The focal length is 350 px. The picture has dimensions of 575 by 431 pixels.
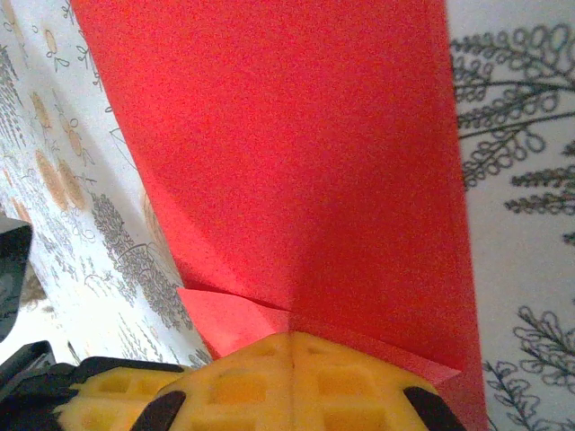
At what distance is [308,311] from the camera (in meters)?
0.084

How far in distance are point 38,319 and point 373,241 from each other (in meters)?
0.705

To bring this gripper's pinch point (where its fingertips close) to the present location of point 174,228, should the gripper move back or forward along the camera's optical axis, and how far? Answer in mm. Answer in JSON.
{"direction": "forward", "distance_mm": 25}

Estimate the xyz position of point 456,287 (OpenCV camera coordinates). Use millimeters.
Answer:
(26, 11, 55)

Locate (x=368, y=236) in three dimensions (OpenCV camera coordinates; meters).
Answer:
(0.014, 0.004, 0.063)

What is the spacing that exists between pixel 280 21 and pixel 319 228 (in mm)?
38

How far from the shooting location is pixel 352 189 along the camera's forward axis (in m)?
0.061

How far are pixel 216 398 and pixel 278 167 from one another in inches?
1.78

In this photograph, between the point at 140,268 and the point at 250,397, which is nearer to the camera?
the point at 250,397

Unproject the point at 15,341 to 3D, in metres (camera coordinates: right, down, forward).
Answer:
(-0.449, 0.207, 0.568)

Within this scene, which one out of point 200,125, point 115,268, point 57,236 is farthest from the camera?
point 57,236

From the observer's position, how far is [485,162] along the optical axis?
0.045 meters

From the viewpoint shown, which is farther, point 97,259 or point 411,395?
point 97,259

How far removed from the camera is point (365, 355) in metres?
0.075

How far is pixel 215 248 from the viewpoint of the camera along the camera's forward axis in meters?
0.104

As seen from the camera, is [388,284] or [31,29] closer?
[388,284]

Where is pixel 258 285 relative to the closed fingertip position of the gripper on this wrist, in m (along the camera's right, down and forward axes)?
(-0.010, -0.017, 0.002)

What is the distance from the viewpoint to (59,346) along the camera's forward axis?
24.30 inches

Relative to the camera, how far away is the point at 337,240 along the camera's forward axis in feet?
0.225

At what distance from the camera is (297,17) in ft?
0.182

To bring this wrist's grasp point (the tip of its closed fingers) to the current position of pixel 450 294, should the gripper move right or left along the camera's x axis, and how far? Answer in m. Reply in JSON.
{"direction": "right", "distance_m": 0.025}

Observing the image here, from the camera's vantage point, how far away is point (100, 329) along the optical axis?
0.309 metres

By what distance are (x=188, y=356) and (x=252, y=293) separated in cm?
8.4

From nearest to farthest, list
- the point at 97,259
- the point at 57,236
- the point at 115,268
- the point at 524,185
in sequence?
the point at 524,185
the point at 115,268
the point at 97,259
the point at 57,236

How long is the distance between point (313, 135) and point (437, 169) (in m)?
0.023

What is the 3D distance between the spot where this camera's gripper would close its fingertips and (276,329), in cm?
0.8

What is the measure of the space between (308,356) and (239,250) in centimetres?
3.4
